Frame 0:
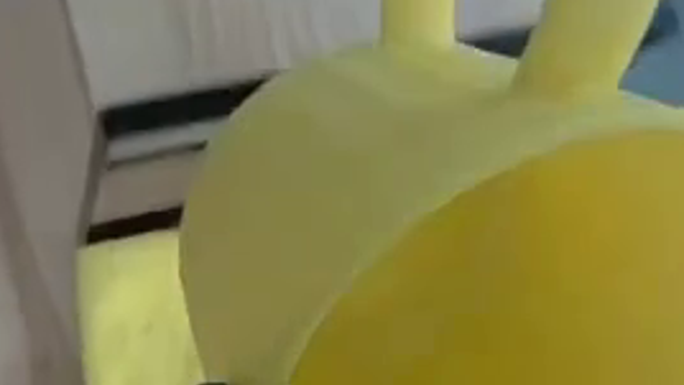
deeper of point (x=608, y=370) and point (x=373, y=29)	point (x=373, y=29)
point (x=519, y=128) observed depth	0.105 meters
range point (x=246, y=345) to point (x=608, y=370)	0.077 meters
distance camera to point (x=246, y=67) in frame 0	0.294 meters
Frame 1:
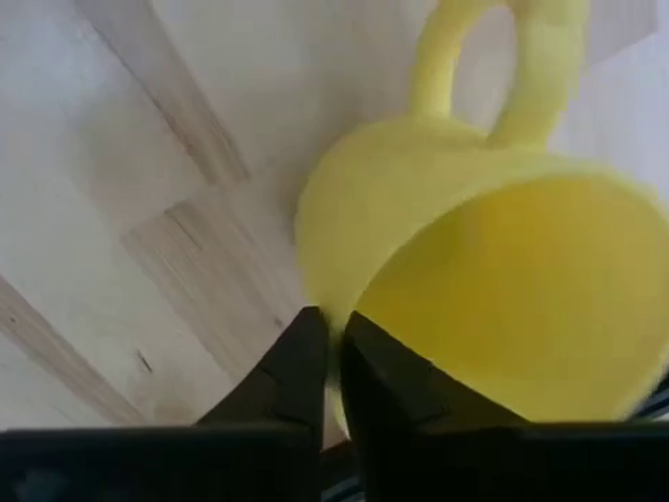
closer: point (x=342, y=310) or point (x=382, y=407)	point (x=382, y=407)
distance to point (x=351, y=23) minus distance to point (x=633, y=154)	-0.050 meters
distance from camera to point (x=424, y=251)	0.158 meters
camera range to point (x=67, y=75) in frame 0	0.421 meters
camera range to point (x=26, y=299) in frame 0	0.386 meters
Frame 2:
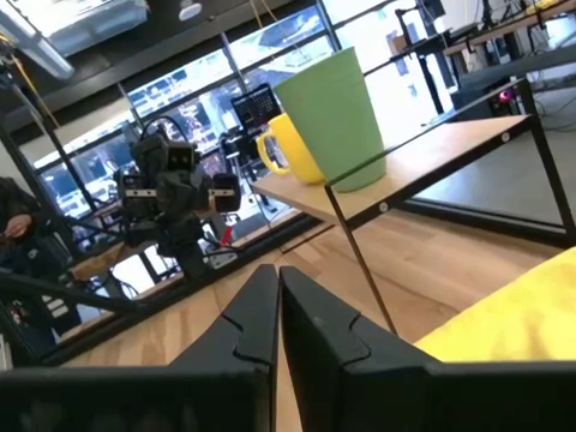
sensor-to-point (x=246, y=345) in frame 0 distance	0.108 meters
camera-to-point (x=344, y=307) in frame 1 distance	0.098 meters
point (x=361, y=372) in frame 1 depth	0.085 meters
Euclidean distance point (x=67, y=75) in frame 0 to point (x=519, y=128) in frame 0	0.359 meters
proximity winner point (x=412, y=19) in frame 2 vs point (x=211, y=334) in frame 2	point (x=211, y=334) in frame 2
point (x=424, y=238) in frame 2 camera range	0.570 meters
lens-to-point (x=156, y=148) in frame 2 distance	0.599 meters
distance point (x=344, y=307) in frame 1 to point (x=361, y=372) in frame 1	0.017 meters
